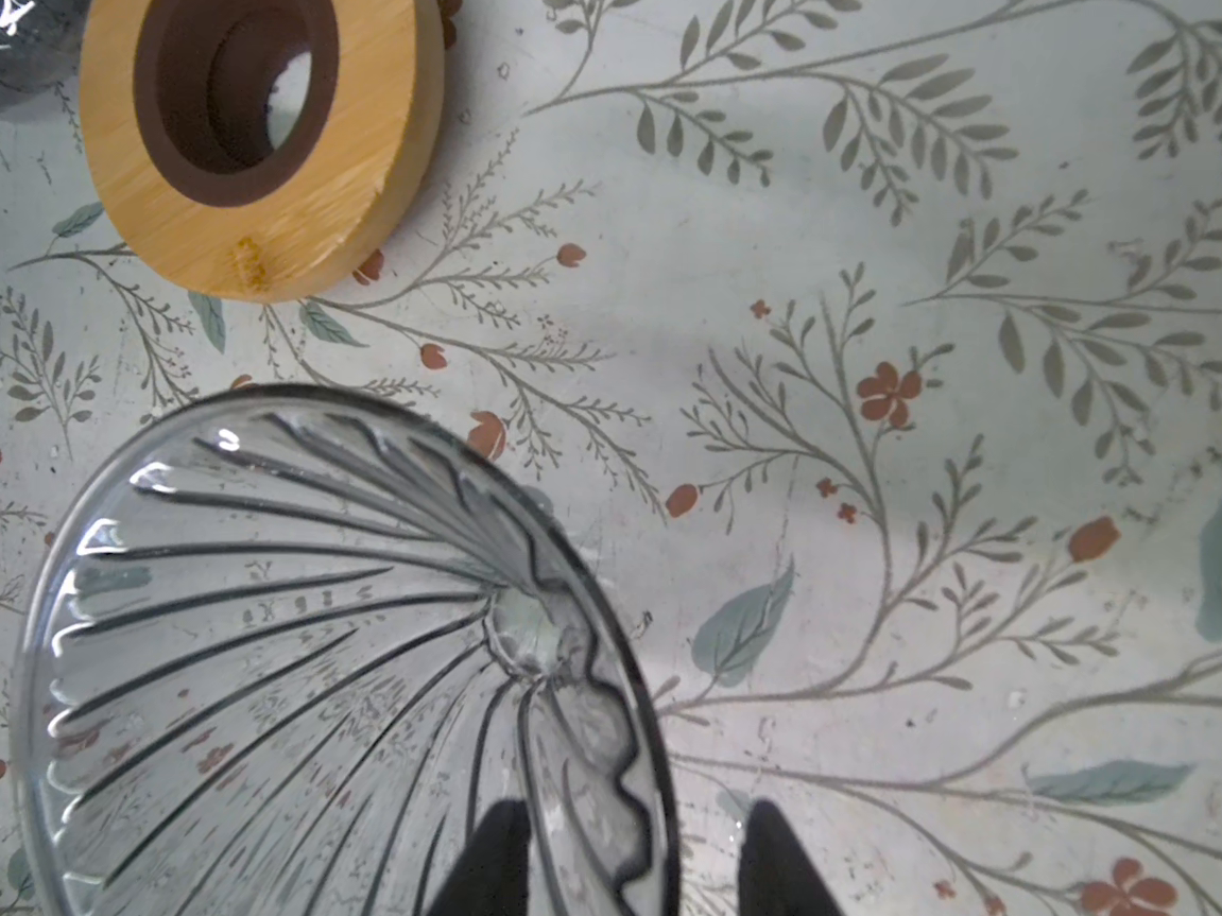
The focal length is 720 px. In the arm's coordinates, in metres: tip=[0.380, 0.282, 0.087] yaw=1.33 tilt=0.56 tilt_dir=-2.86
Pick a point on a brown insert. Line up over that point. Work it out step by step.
Brown insert: pixel (258, 65)
Spot straight below the gripper: (724, 667)
Offset right in the image ≈ -0.121 m
Offset up in the image ≈ 0.143 m
Image right, in the arm's axes = (cos(yaw), sin(yaw)) = (cos(1.33), sin(1.33)) = (0.238, 0.971)
Image up, in the arm's axes = (-sin(yaw), cos(yaw)) = (-0.971, 0.238)
Move = offset right × image right + offset up × image up = -0.121 × (0.238, 0.971) + 0.143 × (-0.971, 0.238) = (-0.168, -0.083) m
Goal = tip + move = (0.380, 0.282) + (-0.168, -0.083) = (0.212, 0.199) m
Length of the move = √((-0.168)² + (-0.083)²) = 0.187 m
Lined up already (within 0.02 m)? 0.187 ≥ 0.02, so no
